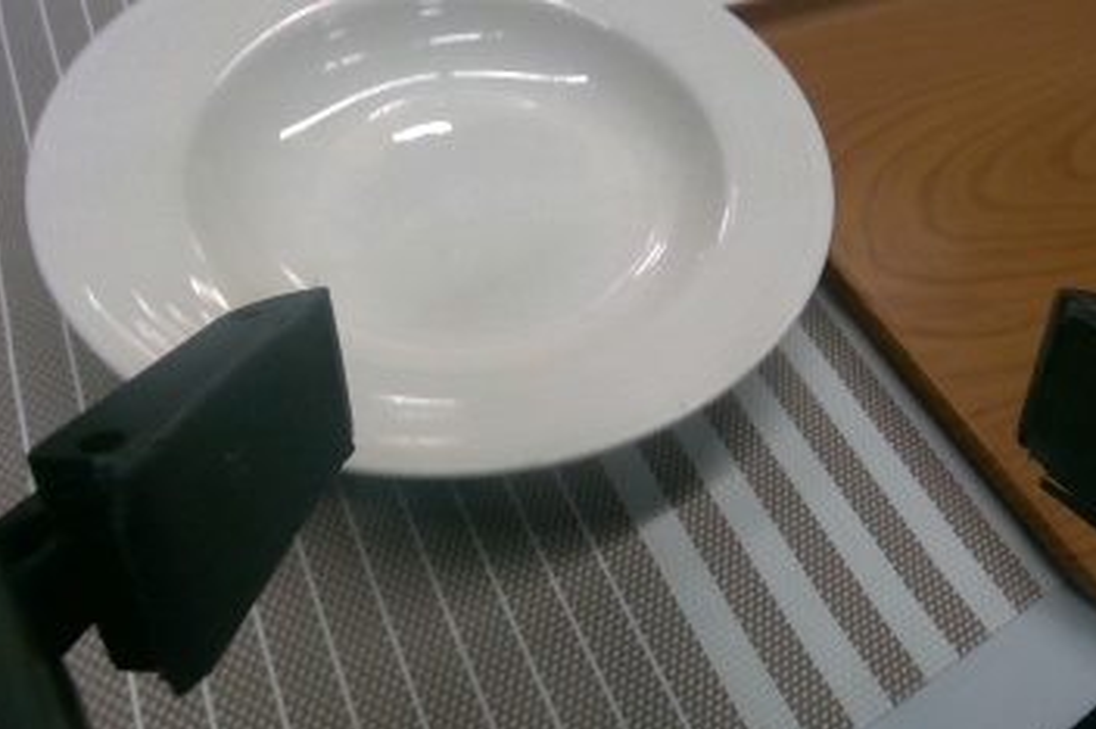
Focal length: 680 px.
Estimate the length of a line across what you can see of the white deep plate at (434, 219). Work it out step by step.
Actual span ~ 20.0 cm
Edge pixels: (32, 238), (829, 238)
Apparent span = 829 - 32 = 797 px
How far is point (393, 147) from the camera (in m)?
0.219
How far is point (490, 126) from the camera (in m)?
0.230
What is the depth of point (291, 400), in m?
0.074
